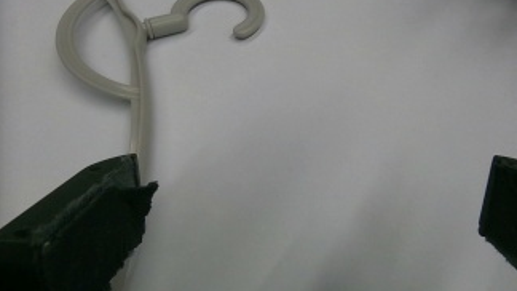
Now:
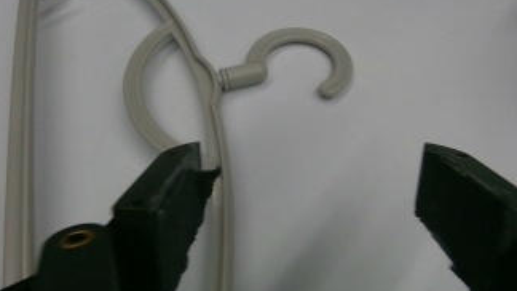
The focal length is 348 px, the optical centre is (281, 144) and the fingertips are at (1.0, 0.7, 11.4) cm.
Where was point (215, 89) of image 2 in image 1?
[138, 34]
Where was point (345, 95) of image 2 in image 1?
[258, 35]
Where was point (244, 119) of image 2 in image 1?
[169, 61]
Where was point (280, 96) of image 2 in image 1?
[200, 41]
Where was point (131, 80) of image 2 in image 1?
[63, 34]
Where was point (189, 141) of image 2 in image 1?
[117, 80]
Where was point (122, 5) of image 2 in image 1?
out of view
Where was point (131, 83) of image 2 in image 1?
[64, 36]
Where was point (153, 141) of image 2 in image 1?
[87, 80]
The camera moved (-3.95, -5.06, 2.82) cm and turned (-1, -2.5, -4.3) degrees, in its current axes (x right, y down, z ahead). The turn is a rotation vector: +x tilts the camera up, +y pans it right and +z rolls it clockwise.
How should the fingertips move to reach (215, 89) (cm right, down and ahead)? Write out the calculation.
In image 1: (138, 34)
Lens distortion: small
Without the rotation = (138, 34) rotated by (1, 2.5, 4.3) degrees = (163, 19)
Disparity in y = 19 - 89 = -70 px
Pixels from centre = 19 - 144 = -125 px
Depth = (focal length * move down - pixels from centre * move ahead) / disparity = (348 * (-5.06) - (-125) * 2.82) / (-70) = (-1760.88 - (-352.5)) / (-70) = -1408.38 / (-70) = 20.1 cm
Right of the camera = (x - centre x) * depth / focal length = (215 - 281) * 20.1 / 348 = -3.8 cm
Down from the camera = (y - centre y) * depth / focal length = (89 - 144) * 20.1 / 348 = -3.2 cm
From the fingertips = (right, down, depth) - fingertips = (-3.8, -3.2, 20.1) - (1.0, 0.7, 11.4) = (-4.8, -3.9, 8.7) cm
Between the fingers? no
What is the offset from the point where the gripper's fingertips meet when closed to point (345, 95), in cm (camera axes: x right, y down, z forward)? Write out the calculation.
In image 1: (258, 35)
Lens distortion: small
Without the rotation = (258, 35) rotated by (1, 2.5, 4.3) degrees = (282, 28)
Disparity in y = 28 - 95 = -67 px
Pixels from centre = 28 - 144 = -116 px
Depth = (focal length * move down - pixels from centre * move ahead) / disparity = (348 * (-5.06) - (-116) * 2.82) / (-67) = (-1760.88 - (-327.12)) / (-67) = -1433.76 / (-67) = 21.4 cm
Right of the camera = (x - centre x) * depth / focal length = (345 - 281) * 21.4 / 348 = 3.9 cm
Down from the camera = (y - centre y) * depth / focal length = (95 - 144) * 21.4 / 348 = -3.0 cm
From the fingertips = (right, down, depth) - fingertips = (3.9, -3.0, 21.4) - (1.0, 0.7, 11.4) = (2.9, -3.7, 10.0) cm
Between the fingers? no
